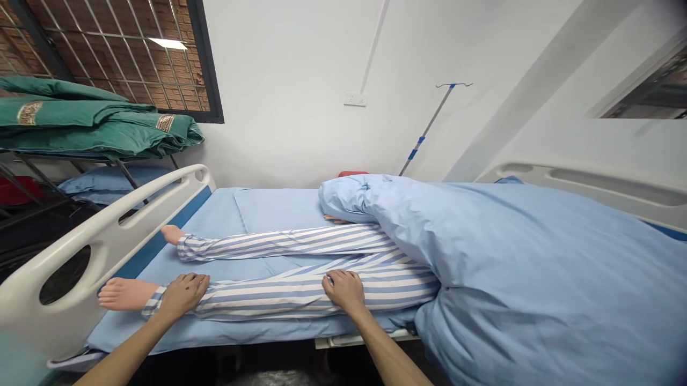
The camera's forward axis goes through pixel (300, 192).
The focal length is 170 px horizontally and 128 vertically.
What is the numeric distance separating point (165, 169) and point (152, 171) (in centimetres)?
9.8

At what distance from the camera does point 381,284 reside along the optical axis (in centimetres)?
45.2

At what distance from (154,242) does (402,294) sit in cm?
80.9

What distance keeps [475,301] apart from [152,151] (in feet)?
4.964

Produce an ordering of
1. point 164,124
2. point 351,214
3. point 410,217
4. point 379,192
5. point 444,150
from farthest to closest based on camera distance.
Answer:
point 444,150 > point 164,124 > point 351,214 > point 379,192 > point 410,217

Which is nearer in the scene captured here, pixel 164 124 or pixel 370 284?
pixel 370 284

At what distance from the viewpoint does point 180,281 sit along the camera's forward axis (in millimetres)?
432

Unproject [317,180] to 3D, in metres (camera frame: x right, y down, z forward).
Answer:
(0.152, -0.138, 1.496)

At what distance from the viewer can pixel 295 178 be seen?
1.430 m

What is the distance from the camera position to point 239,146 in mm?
1317

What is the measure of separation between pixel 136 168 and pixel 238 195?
0.926m

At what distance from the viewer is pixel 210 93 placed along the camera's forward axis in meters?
1.136

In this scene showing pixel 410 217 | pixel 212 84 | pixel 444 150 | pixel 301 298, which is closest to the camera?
pixel 301 298

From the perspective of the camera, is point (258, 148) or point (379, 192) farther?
point (258, 148)

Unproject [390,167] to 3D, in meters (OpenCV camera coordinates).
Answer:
(0.883, -0.324, 1.634)

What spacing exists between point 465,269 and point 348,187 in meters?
0.462

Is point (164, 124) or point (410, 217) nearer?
point (410, 217)

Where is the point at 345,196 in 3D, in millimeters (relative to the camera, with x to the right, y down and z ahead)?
(191, 23, 707)

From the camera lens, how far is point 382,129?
139.8cm

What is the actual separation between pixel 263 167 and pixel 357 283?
3.959 feet

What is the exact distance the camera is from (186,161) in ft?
4.516

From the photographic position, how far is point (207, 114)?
1.225 meters

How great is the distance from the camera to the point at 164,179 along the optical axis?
63.1 cm
